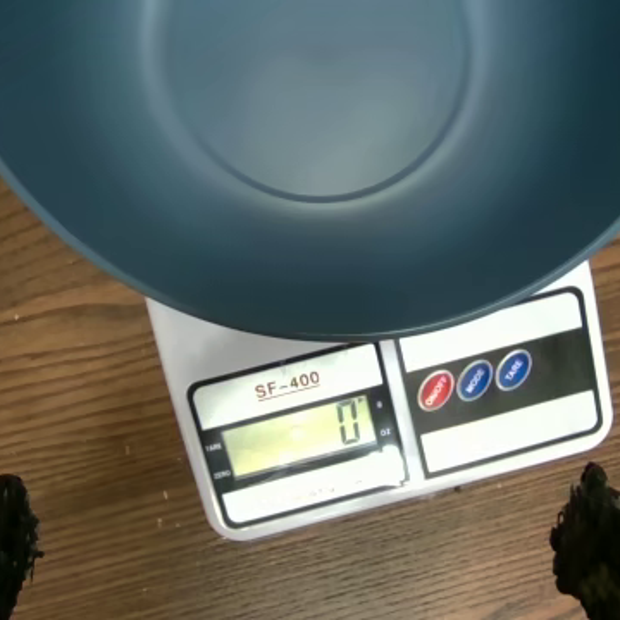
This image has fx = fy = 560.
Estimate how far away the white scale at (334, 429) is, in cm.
19.8
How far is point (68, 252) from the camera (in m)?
0.209
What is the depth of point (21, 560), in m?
0.093
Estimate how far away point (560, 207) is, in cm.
13.3
